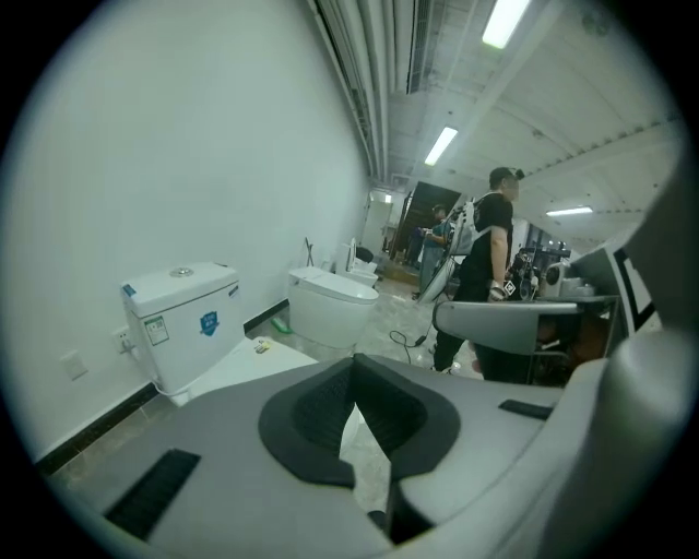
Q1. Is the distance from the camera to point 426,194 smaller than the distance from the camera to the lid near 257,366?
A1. Nope.

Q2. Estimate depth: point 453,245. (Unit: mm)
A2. Approx. 1033 millimeters.

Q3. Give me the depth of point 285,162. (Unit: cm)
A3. Approx. 101.8 centimeters.

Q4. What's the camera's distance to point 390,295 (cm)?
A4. Approx. 271.3 centimeters.

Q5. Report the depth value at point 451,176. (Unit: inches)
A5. Approx. 121.3 inches.

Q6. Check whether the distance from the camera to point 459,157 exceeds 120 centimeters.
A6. Yep.

